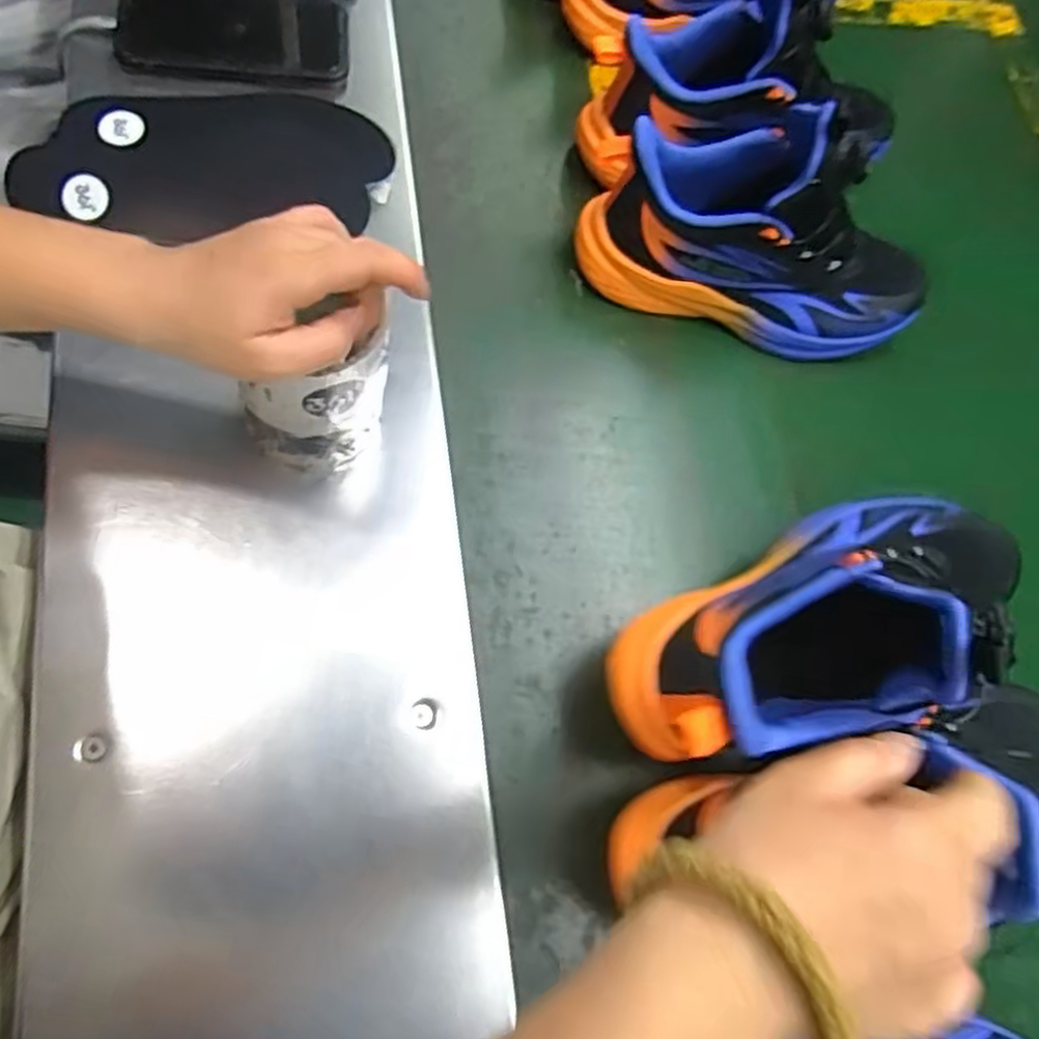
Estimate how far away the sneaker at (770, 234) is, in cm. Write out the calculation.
Opposite edges: (575, 263), (920, 265)
Actual size across the line of sight ≈ 23.1 cm
Size in the image = √((920 − 575)² + (265 − 263)²) = 345 px
Focal length ≈ 780 px
Depth = focal length × actual size / size in the image = 780 × 23.1 / 345 = 52.2 cm
